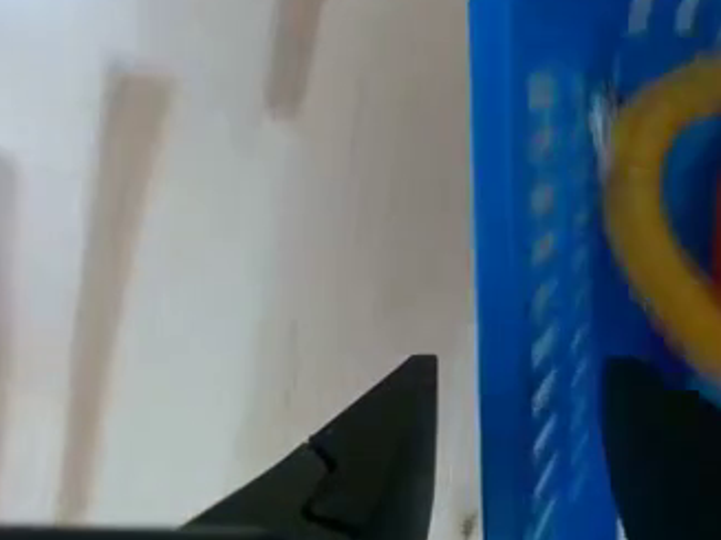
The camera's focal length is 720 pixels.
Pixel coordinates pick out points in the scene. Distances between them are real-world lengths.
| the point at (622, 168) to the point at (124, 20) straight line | 106 mm |
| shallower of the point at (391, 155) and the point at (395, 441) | the point at (395, 441) |
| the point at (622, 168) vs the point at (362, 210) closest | the point at (622, 168) |
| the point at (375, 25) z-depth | 137 mm |
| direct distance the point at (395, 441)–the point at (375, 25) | 89 mm |
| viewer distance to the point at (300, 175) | 149 mm |
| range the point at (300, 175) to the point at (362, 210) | 15 mm |
